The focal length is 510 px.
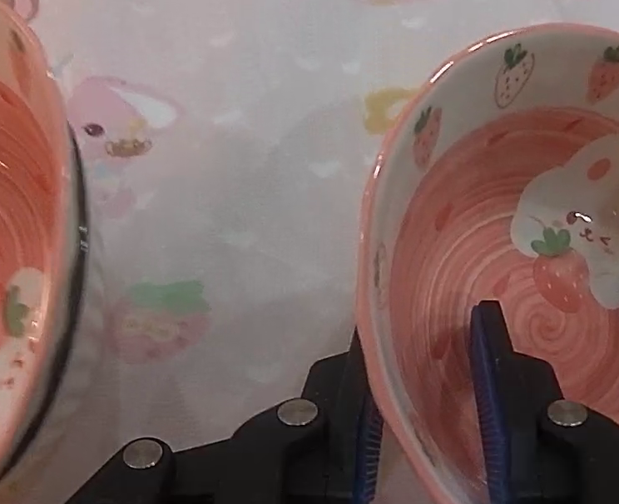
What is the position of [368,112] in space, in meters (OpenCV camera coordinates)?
(0.021, -0.052, 0.186)

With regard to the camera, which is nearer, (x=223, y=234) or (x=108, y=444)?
(x=108, y=444)

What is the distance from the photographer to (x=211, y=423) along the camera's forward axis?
0.487ft

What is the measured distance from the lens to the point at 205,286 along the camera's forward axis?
162 millimetres

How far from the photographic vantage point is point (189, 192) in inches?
6.72

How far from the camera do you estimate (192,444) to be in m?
0.146

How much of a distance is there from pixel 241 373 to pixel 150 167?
76 mm

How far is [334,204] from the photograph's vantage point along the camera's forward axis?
17.4 centimetres

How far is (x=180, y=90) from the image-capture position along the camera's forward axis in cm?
18.2

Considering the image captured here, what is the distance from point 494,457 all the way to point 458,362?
0.054 m

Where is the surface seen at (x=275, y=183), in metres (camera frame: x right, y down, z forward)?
(-0.012, -0.023, 0.174)

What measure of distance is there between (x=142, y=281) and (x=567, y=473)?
0.134 meters

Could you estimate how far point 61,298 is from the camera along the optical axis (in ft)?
0.281

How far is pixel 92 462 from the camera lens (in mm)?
141

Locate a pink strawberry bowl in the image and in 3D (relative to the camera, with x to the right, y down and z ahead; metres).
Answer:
(594, 227), at (0.082, -0.005, 0.133)

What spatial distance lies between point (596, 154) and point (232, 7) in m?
0.156

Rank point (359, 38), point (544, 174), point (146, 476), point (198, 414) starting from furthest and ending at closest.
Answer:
point (359, 38) → point (198, 414) → point (544, 174) → point (146, 476)

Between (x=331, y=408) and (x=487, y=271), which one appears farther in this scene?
(x=487, y=271)
